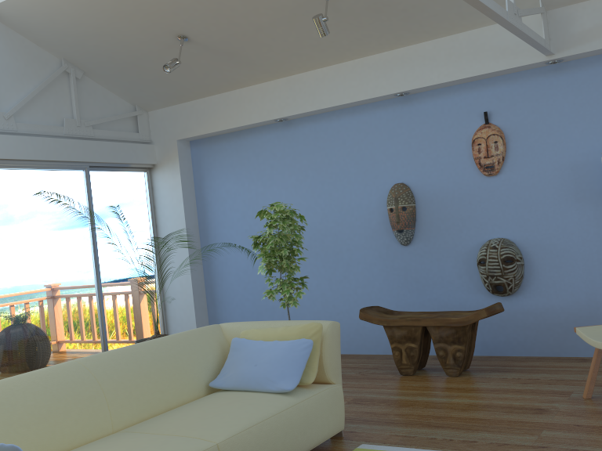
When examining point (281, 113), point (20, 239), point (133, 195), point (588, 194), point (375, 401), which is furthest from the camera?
point (133, 195)

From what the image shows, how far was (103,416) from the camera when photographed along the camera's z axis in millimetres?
3144

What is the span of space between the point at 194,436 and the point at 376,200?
139 inches

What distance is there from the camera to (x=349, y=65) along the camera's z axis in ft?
19.5

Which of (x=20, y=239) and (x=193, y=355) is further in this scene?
(x=20, y=239)

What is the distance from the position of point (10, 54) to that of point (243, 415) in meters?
4.20

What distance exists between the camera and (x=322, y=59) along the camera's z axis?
595 centimetres

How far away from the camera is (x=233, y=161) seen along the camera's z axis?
688 cm

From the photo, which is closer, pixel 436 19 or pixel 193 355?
pixel 193 355

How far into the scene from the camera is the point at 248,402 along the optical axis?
3.35m

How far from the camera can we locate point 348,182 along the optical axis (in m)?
6.22

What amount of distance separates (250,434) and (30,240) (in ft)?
11.7

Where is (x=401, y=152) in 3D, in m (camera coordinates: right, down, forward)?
(0.85, -0.62, 5.95)

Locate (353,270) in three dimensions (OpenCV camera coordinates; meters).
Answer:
(0.46, 0.40, 6.24)

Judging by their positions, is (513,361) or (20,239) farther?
(20,239)

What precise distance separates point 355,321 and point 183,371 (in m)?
2.83

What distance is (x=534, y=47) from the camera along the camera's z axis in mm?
4786

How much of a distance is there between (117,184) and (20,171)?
1161mm

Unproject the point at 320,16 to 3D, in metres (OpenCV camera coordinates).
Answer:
(0.14, -1.49, 4.98)

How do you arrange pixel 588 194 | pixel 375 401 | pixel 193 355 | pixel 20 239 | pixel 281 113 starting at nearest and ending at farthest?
pixel 193 355 < pixel 375 401 < pixel 588 194 < pixel 20 239 < pixel 281 113

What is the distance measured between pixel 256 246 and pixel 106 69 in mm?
2331

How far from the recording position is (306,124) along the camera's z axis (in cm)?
642

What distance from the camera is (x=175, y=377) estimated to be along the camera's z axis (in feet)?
11.8
